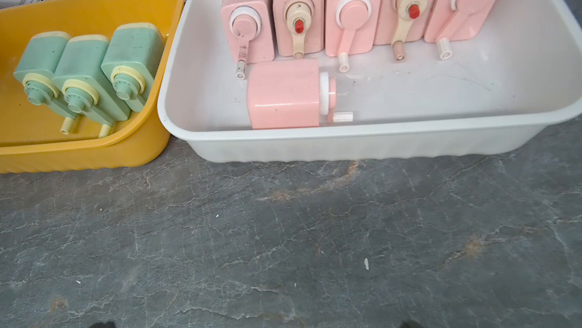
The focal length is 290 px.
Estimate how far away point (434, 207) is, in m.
0.256
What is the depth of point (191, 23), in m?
0.342
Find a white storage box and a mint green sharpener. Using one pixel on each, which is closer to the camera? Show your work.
White storage box: pixel (521, 77), depth ≈ 27.5 cm
Mint green sharpener: pixel (135, 48), depth ≈ 31.3 cm
Compare the depths: 27.5 < 31.3
Closer: white storage box
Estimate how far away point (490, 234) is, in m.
0.237
